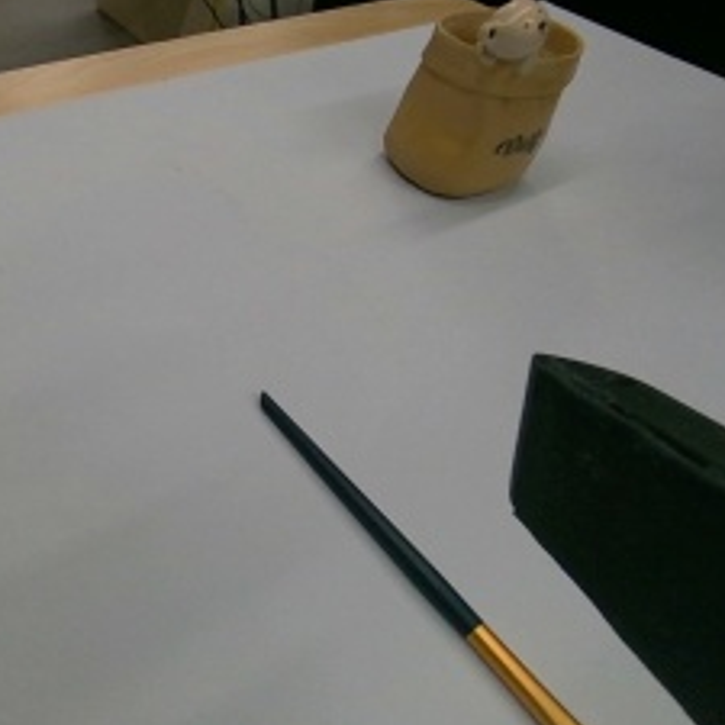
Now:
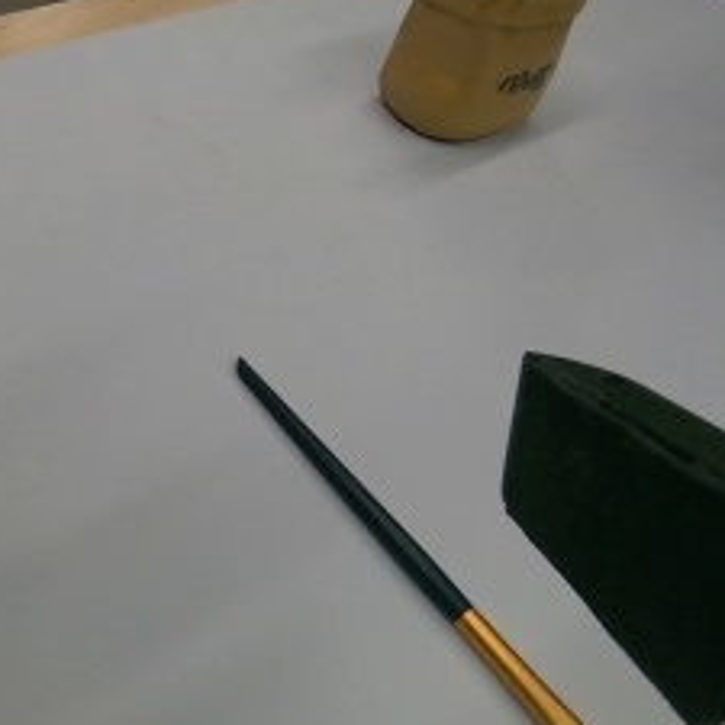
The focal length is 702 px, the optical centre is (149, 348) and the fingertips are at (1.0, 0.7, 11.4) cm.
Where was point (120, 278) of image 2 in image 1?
[139, 312]
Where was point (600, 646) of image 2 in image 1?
[613, 659]
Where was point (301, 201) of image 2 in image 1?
[313, 247]
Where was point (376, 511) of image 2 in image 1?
[389, 531]
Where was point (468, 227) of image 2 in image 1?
[469, 275]
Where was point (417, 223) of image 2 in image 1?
[422, 271]
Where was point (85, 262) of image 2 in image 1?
[107, 297]
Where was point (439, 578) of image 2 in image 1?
[450, 594]
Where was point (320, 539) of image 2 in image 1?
[336, 556]
